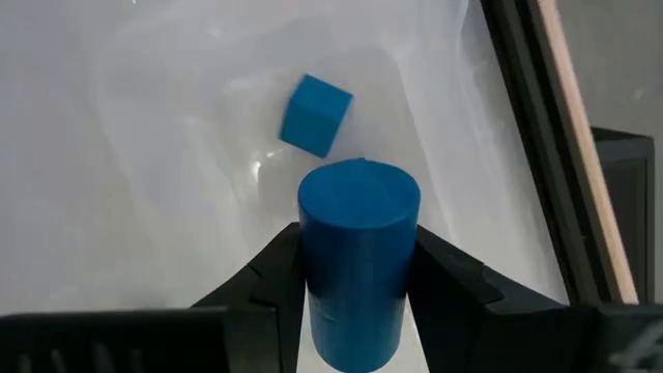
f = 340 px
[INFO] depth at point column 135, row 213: 21 centimeters.
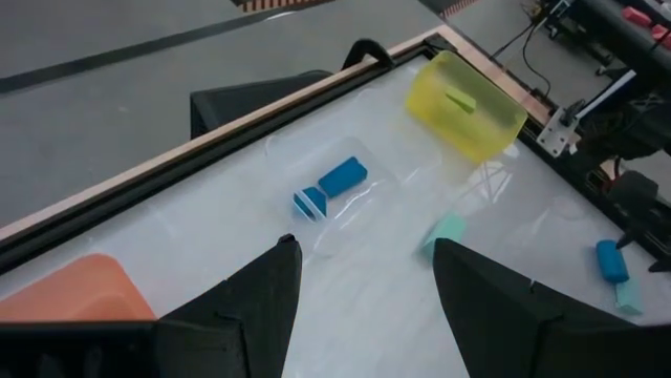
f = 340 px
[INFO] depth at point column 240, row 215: 38 centimeters.
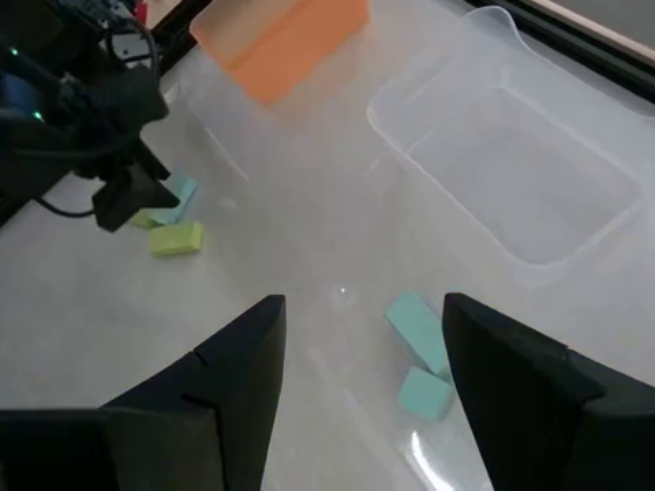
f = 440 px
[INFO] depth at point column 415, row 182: 41 centimeters.
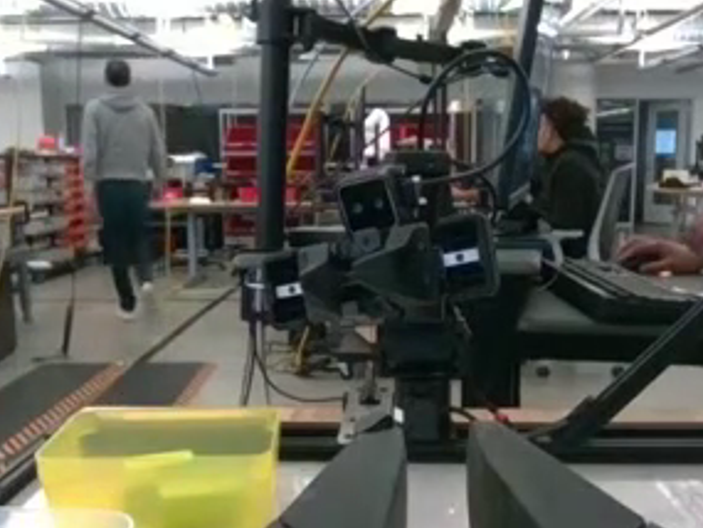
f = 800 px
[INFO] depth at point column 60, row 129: 500 centimeters.
